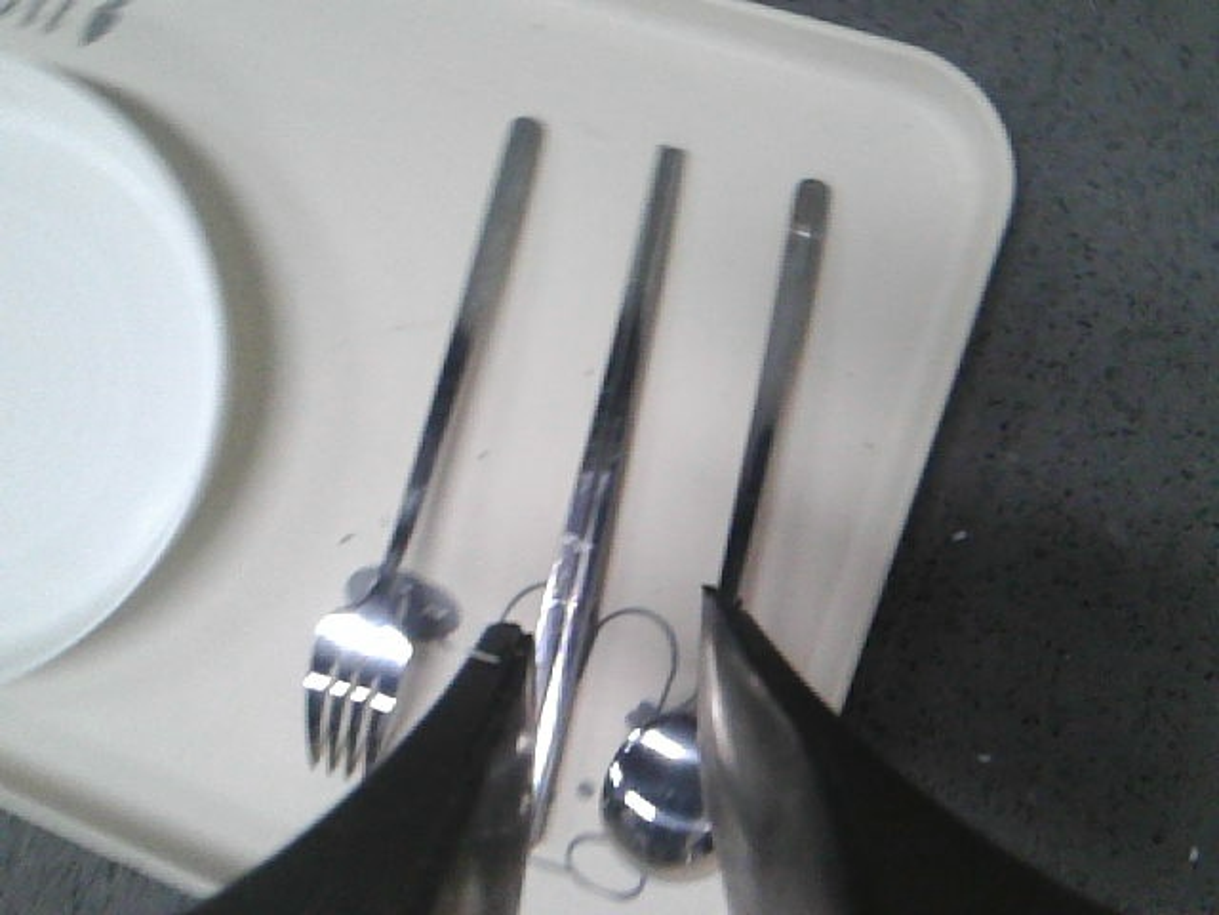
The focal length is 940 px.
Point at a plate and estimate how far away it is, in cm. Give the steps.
Pixel: (111, 363)
Opposite edges: (111, 109), (111, 610)
Size in the image = 610 − 109 = 501 px
Physical size ≈ 12.9 cm
Depth = focal length × physical size ÷ size in the image = 940 × 12.9 ÷ 501 = 24.2 cm
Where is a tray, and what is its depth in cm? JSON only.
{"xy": [328, 132], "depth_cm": 26.1}
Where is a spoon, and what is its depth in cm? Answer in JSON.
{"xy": [654, 811], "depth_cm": 23.4}
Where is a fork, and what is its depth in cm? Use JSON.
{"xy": [366, 639], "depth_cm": 24.8}
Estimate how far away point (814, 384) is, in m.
0.242
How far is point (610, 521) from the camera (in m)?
0.244
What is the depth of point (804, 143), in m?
0.247
